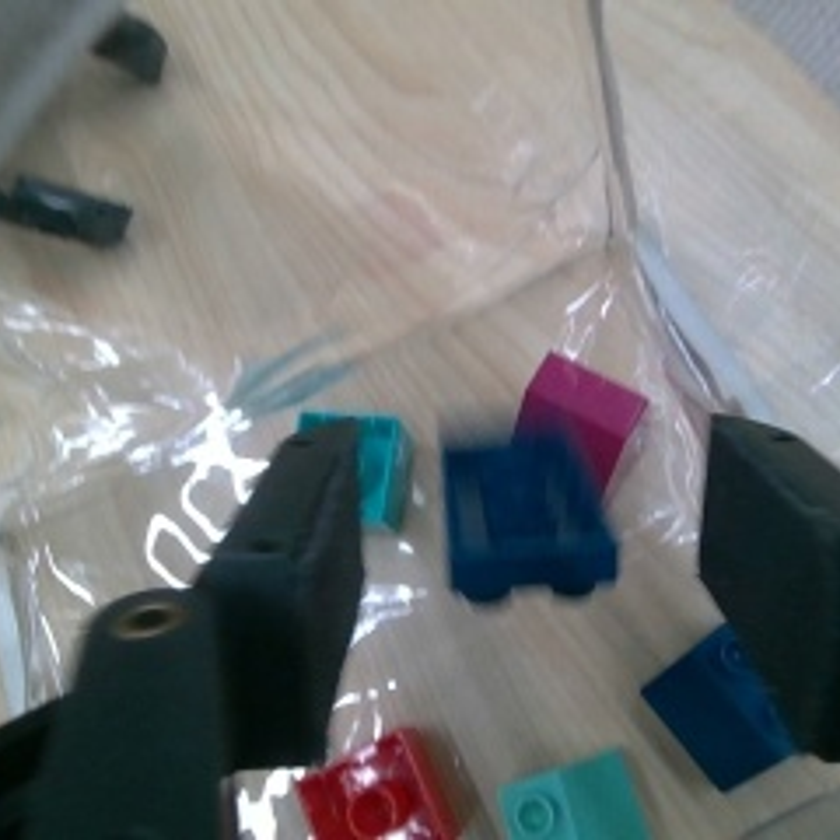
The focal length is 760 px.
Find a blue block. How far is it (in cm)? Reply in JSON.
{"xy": [708, 691], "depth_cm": 18.4}
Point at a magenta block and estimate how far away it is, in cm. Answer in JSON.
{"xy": [579, 404], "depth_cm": 20.7}
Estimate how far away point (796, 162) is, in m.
0.260
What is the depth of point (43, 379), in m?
0.278
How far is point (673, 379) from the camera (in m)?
0.240
